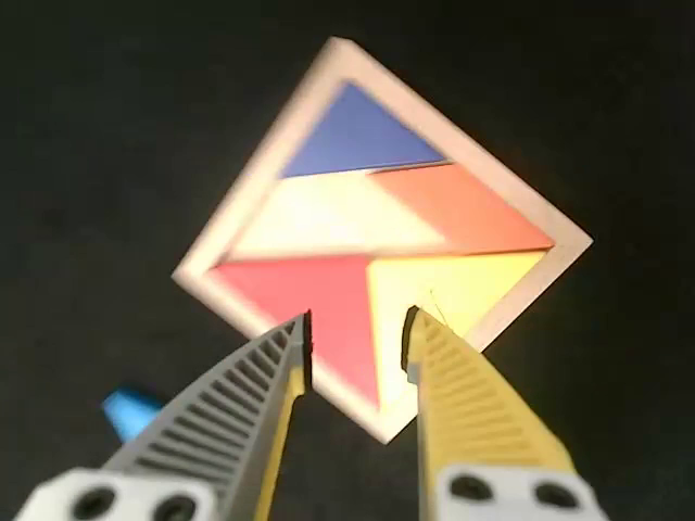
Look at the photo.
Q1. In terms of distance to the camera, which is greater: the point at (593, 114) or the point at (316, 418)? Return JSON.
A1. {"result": "point at (316, 418)"}

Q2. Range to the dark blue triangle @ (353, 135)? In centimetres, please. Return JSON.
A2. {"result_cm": 21.3}

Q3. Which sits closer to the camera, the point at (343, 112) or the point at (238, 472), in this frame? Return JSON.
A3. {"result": "point at (238, 472)"}

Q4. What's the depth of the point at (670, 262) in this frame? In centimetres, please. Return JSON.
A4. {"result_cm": 20.0}

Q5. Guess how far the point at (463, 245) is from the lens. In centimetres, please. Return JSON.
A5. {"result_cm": 21.4}

